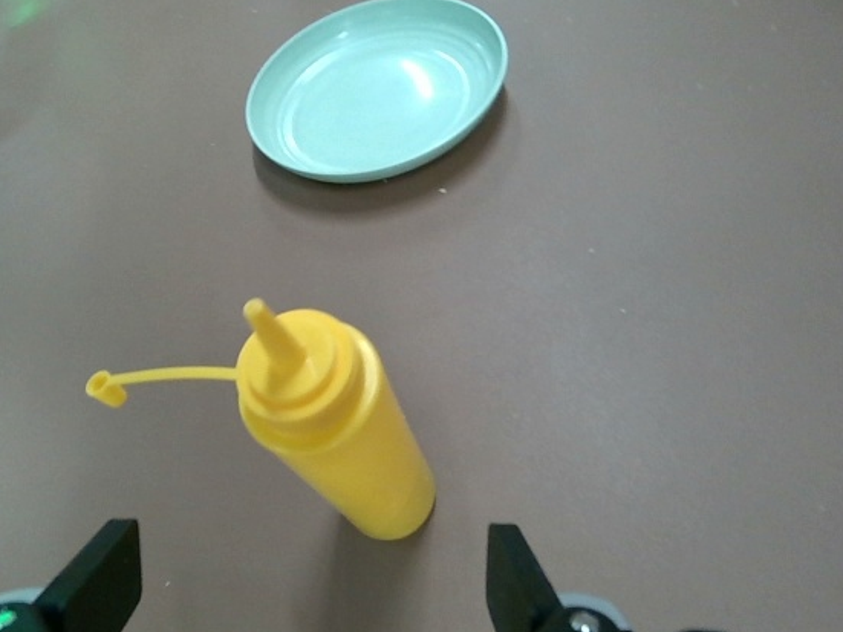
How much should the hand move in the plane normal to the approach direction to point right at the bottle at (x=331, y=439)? right by 3 mm and up by 22 mm
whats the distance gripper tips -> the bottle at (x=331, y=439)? 28 mm
